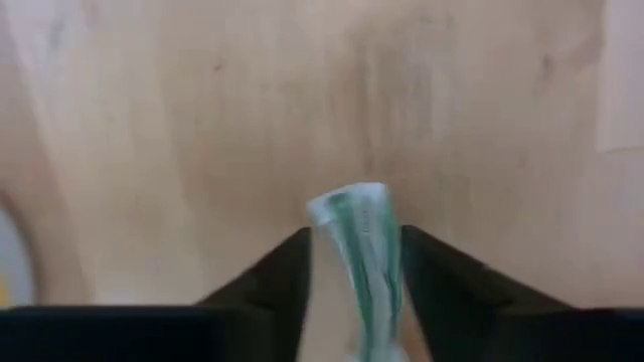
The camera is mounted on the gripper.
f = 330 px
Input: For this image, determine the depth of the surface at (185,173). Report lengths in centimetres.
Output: 11.2 centimetres from the camera.
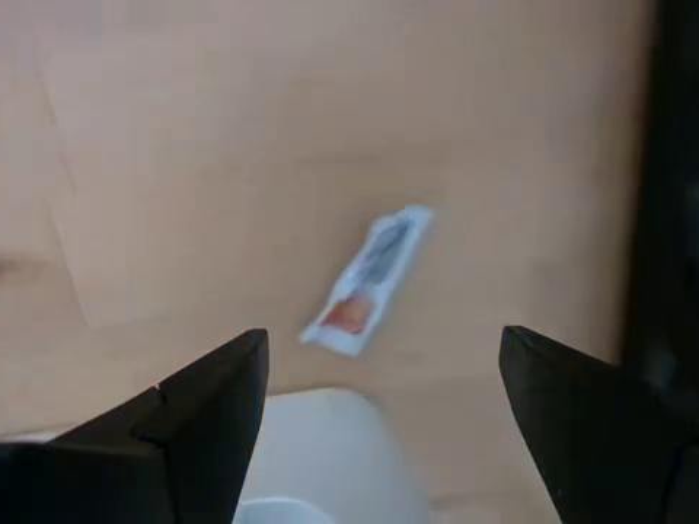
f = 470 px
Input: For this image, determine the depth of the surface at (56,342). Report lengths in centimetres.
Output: 17.2 centimetres from the camera.
